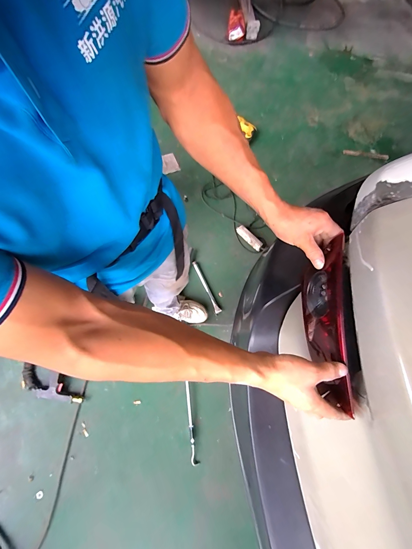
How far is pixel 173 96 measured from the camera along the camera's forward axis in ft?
1.09

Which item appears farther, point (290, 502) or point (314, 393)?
point (290, 502)

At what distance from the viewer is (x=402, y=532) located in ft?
1.08

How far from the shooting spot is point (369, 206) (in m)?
0.39

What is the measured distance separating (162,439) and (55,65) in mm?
1300

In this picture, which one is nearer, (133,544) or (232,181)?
(232,181)

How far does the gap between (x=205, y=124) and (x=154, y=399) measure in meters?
1.16

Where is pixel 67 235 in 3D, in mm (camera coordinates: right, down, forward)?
(-143, -40, 256)

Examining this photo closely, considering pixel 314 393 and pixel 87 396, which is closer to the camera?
pixel 314 393

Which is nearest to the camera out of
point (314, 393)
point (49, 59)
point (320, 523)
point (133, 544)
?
point (49, 59)

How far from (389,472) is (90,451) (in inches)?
45.93

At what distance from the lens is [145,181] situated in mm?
335

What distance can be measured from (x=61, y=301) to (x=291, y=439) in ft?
1.83

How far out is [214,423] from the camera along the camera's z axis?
113.4 centimetres

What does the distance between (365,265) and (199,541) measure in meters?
1.38

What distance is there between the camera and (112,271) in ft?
1.39

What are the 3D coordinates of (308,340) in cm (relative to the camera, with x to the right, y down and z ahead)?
(18.5, 11.9, 44.5)

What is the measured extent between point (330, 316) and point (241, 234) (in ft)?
3.75

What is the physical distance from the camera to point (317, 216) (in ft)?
1.29

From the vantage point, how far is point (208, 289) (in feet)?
4.46

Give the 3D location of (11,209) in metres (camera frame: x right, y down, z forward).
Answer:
(-0.148, -0.050, 0.186)

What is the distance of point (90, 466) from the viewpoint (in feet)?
3.47

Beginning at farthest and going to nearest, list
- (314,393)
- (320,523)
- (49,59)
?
(320,523)
(314,393)
(49,59)
